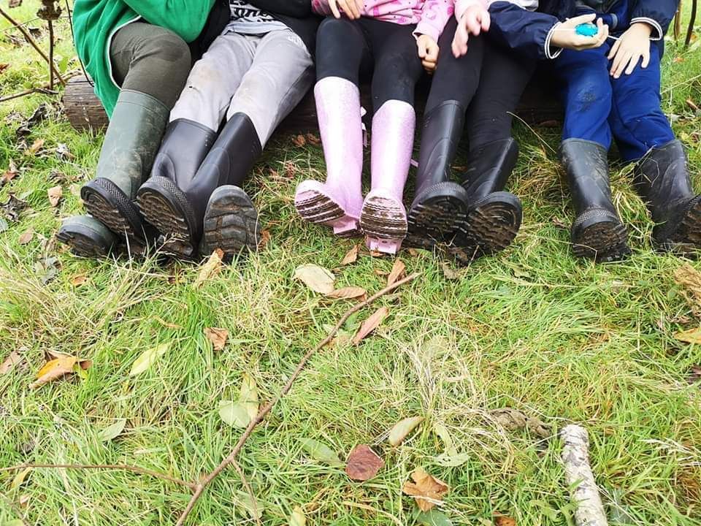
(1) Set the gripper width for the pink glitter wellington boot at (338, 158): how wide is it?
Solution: 0.1m
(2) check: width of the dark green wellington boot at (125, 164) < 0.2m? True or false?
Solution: true
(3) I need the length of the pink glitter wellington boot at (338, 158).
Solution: 0.3m
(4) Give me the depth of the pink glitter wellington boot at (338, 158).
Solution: 1.3m
